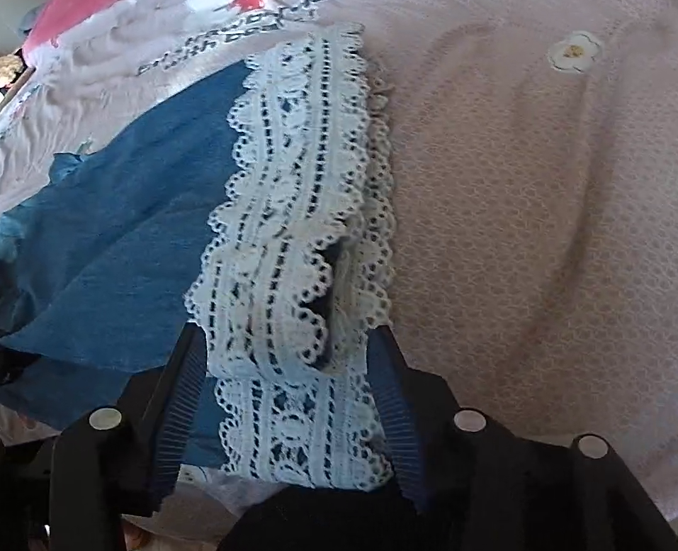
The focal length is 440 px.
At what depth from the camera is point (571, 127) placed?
15.8cm

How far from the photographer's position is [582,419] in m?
0.121

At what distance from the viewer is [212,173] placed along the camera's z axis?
20.4cm

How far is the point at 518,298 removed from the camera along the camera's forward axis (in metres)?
0.141

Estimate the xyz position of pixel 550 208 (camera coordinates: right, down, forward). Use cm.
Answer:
(7.9, -2.3, 14.7)

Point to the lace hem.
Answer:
(297, 202)

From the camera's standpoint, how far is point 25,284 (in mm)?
248

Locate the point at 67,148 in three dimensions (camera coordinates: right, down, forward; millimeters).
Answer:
(-306, -140, 408)

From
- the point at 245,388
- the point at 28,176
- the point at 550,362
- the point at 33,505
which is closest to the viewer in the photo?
the point at 33,505

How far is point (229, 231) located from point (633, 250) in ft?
0.505

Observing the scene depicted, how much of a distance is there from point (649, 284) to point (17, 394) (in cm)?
34.0

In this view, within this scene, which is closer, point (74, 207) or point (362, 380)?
point (362, 380)

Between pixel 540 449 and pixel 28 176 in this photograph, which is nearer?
pixel 540 449

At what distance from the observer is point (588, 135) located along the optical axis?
0.492 feet

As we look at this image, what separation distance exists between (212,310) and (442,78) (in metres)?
0.162

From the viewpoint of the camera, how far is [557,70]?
17.9cm

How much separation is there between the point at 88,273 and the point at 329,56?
16.9cm

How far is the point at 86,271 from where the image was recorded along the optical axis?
0.205 meters
